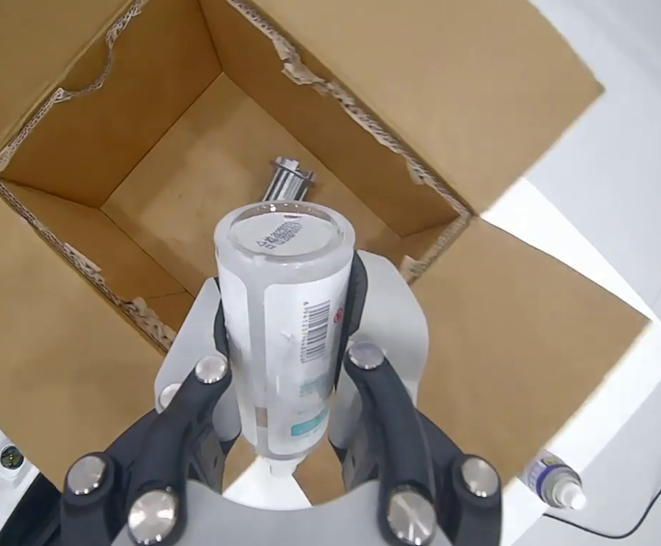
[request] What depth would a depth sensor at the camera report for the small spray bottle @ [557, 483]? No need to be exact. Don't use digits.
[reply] Thirty-five centimetres
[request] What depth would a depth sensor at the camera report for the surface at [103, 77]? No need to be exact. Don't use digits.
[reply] Twenty-six centimetres
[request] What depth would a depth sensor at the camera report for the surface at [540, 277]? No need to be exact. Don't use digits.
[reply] Twenty-three centimetres
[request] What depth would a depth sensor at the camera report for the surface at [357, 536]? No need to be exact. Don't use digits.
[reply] Six centimetres
